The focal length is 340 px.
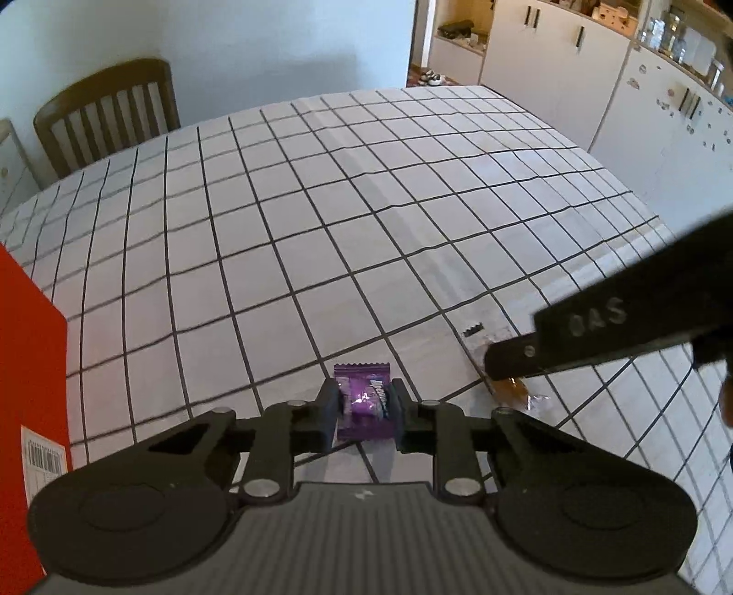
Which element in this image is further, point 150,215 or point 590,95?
point 590,95

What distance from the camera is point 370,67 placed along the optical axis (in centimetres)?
90.9

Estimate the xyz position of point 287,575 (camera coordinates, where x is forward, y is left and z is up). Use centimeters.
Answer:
(3.8, 1.1, -4.0)

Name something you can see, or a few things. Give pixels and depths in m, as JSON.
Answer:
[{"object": "wooden chair", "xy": [110, 115], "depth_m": 0.607}, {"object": "desk", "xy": [412, 220], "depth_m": 0.236}, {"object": "purple wrapped candy", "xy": [363, 398], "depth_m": 0.136}]

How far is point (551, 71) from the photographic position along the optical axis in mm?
1403

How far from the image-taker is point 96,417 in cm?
14.2

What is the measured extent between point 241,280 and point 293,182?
0.101m

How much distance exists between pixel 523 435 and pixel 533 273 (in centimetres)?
16.4

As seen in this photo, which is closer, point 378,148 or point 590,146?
point 378,148

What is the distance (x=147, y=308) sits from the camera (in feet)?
0.602

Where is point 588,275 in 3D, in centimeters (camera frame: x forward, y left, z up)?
(21.8, -17.1, 2.2)

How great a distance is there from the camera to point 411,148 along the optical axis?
0.963 ft

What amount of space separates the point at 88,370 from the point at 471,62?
2.640 m

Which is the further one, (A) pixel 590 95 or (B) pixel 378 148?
(A) pixel 590 95

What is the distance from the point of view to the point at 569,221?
0.253m

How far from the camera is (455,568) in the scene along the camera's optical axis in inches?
1.54

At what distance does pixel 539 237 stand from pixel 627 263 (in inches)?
3.71

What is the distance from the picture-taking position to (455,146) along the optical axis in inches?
11.92
